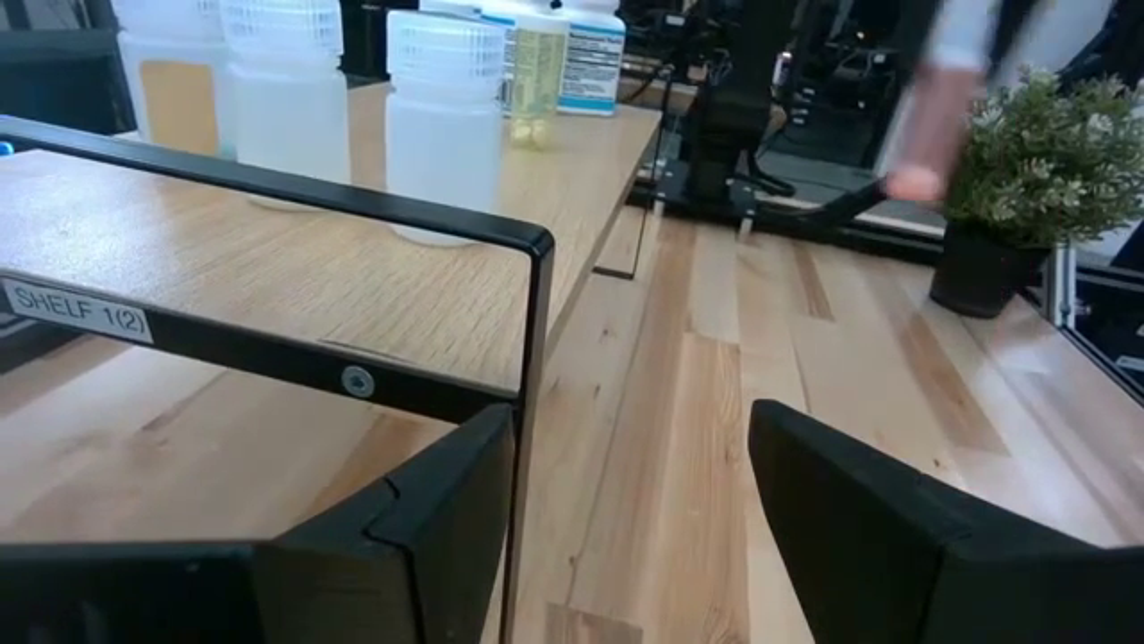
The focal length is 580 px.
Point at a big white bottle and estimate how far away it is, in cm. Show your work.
Pixel: (283, 33)
Opposite edges: (235, 96), (345, 86)
Apparent span = sqrt((345 - 235)^2 + (96 - 86)^2) = 110 px
Real span: about 3.1 cm
Depth = focal length * real span / apparent span = 580 * 3.1 / 110 = 16.3 cm
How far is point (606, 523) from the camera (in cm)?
28.2
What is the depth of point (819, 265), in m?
0.636
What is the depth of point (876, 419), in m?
0.389
